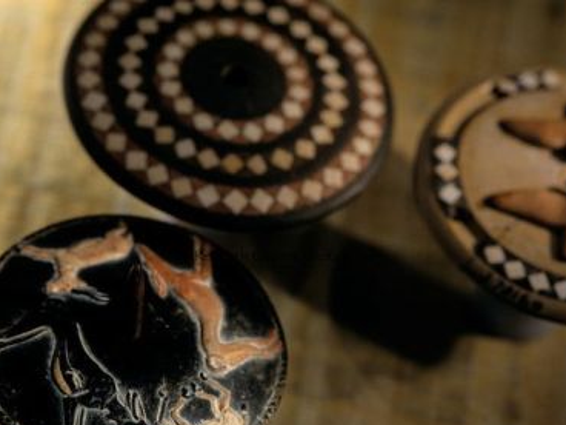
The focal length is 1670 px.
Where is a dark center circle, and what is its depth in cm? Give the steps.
Pixel: (233, 79)
Edge pixels: (183, 65), (283, 93)
Apparent span = √((283 - 183)² + (93 - 65)²) = 104 px
Real span ≈ 3.0 cm
Depth = focal length × real span / apparent span = 1670 × 3.0 / 104 = 48.2 cm
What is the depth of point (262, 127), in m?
0.476
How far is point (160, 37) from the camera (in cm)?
48.9
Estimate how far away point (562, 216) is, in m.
0.472
